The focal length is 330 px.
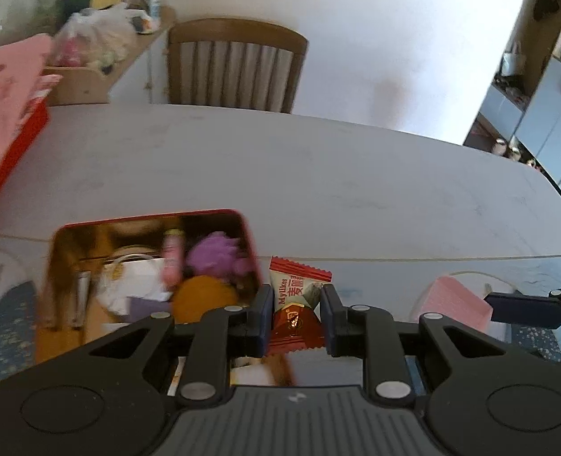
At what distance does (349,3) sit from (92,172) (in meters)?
0.99

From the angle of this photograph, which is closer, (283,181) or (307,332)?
(307,332)

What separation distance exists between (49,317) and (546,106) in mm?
2896

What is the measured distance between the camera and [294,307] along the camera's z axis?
14.2 centimetres

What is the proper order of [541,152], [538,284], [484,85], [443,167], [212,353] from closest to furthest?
[212,353] → [538,284] → [443,167] → [484,85] → [541,152]

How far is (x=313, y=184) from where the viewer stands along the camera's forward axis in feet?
1.45

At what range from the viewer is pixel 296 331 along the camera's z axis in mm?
132

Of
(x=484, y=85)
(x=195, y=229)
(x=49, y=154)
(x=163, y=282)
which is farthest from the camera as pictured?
(x=484, y=85)

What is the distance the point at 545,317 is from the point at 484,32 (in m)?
1.33

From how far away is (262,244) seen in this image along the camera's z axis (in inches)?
14.23

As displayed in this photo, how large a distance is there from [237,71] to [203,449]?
115.0 centimetres

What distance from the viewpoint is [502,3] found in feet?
2.81

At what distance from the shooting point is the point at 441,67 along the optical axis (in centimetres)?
109.9

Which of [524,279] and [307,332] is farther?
[524,279]

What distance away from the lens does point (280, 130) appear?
51.6 cm

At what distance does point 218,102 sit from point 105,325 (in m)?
1.00

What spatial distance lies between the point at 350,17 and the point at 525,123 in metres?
2.08

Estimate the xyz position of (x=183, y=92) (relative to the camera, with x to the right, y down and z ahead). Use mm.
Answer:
(-341, -463, 1048)

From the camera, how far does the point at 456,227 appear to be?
0.43 m

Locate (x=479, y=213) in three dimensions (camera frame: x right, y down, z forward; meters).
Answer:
(0.315, -0.020, 0.459)

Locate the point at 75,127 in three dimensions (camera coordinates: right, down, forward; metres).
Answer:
(-0.343, -0.161, 0.458)

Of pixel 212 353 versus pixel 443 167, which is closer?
pixel 212 353

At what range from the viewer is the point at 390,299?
0.33m
